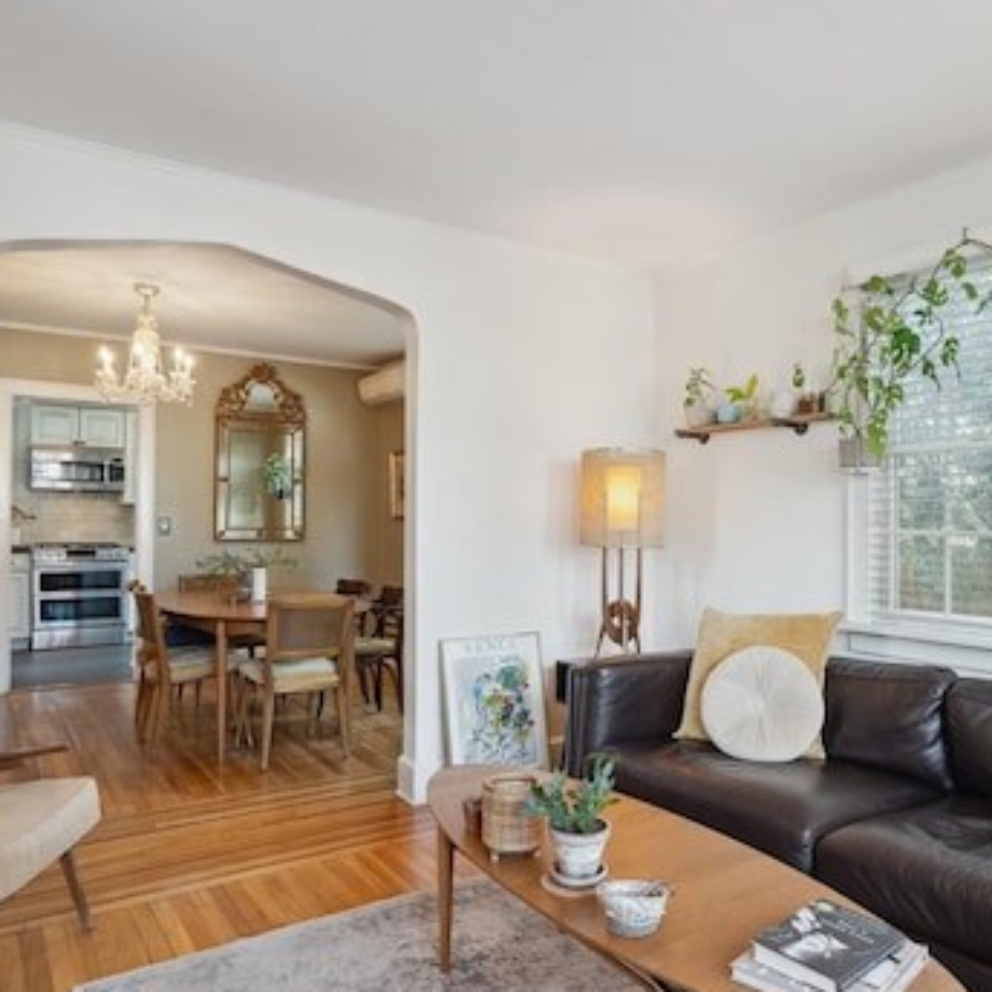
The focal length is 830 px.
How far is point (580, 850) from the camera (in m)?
1.791
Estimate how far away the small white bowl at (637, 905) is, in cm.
159.4
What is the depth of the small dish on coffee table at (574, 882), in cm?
179.5
